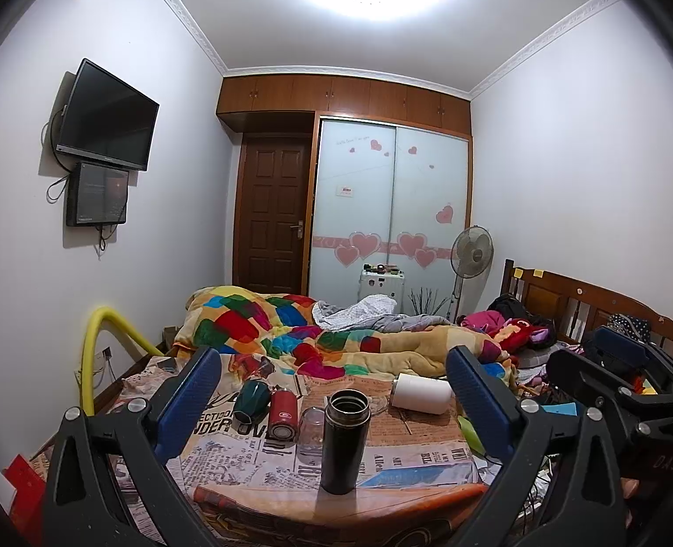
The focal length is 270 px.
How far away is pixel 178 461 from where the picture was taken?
36.7 centimetres

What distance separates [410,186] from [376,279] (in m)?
0.952

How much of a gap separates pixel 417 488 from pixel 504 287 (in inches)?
68.62

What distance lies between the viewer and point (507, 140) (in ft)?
5.388

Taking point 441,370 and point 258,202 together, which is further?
point 258,202

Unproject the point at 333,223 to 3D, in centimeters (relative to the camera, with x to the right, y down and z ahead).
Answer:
(-2.3, -45.1, 241.2)

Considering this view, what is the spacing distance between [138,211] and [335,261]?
5.561 ft

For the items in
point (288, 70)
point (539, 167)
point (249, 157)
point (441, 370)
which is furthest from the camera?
point (249, 157)

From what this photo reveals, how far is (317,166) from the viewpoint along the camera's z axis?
230.2cm

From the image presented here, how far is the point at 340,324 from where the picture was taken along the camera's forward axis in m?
1.268

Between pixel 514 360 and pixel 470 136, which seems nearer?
pixel 514 360

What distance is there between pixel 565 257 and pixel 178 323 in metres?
2.789

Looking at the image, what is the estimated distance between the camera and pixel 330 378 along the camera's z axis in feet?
2.737

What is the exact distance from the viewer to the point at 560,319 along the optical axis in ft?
3.645

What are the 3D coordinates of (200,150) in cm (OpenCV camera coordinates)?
(-120.8, -109.2, 201.4)

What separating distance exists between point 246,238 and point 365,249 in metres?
1.430

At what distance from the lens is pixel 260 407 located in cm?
51.1

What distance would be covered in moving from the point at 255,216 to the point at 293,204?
0.465m

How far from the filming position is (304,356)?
960mm

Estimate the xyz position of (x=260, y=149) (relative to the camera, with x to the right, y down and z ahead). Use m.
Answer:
(-0.886, -1.441, 2.827)

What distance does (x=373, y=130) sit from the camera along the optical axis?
2251 mm

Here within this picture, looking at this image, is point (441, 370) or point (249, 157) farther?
point (249, 157)

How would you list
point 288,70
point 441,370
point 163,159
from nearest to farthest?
point 441,370 < point 163,159 < point 288,70
